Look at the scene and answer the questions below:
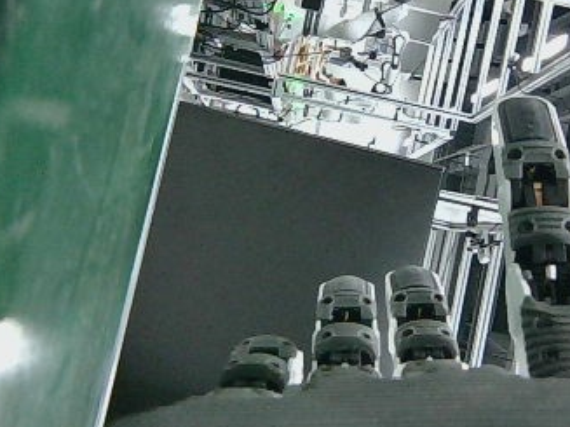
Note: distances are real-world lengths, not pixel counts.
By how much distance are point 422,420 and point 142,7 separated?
0.415 feet

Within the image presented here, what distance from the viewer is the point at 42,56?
0.163 m

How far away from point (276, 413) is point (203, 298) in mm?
373

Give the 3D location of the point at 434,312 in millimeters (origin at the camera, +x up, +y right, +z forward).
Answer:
(-34, 51, 274)

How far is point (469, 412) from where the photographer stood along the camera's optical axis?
195 millimetres

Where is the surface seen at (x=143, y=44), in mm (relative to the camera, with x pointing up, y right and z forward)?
(46, -38, 224)

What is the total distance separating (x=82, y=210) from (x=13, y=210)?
3.9 cm

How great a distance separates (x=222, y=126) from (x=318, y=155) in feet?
0.220

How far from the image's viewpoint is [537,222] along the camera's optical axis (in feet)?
0.788

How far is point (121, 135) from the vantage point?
22.1 centimetres

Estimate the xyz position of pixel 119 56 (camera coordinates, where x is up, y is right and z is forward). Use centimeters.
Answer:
(3.9, -4.1, 20.6)

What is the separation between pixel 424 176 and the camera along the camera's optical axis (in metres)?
0.537

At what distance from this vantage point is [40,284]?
0.192 m

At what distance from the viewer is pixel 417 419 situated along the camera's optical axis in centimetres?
19.4

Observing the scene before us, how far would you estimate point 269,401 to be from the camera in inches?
8.31

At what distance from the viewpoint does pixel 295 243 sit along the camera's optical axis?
1.807 ft

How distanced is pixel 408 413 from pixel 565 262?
7.5 centimetres
